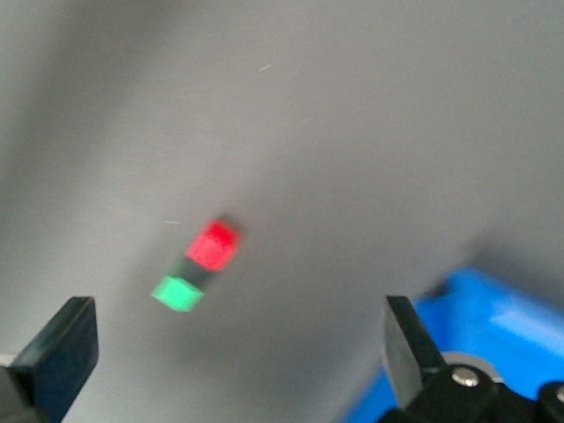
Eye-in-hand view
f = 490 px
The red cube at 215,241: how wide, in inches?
about 1.8 in

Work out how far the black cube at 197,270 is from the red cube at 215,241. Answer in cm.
about 5.2 cm

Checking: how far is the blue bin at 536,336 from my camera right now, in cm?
about 48.3 cm

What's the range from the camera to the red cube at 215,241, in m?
about 0.535 m

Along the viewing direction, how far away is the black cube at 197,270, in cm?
about 56.2 cm

